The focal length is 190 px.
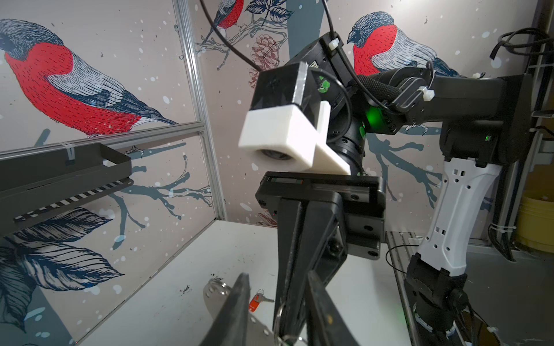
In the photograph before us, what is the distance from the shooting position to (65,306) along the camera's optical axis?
1.539 feet

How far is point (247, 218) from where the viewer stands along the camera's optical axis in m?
0.939

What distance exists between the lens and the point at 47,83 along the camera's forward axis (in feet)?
1.443

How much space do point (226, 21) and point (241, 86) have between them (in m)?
0.203

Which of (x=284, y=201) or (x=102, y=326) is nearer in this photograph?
(x=284, y=201)

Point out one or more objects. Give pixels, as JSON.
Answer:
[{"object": "red key", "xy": [254, 302]}]

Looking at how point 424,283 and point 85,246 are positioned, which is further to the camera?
point 85,246

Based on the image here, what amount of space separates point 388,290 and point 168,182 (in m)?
0.769

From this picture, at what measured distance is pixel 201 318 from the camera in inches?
19.05

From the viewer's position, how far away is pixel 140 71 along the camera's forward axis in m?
0.625

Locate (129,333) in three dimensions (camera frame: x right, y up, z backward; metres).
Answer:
(-0.350, -0.371, -0.467)

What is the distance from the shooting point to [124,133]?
551 mm

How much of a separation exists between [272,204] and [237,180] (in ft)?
2.425

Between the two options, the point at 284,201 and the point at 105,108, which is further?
the point at 105,108

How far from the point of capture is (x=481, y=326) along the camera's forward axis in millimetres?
404

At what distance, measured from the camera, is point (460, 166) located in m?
0.334

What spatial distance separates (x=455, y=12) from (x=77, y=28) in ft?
3.099

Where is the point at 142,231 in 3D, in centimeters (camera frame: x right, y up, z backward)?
(-44.0, -19.5, -64.0)
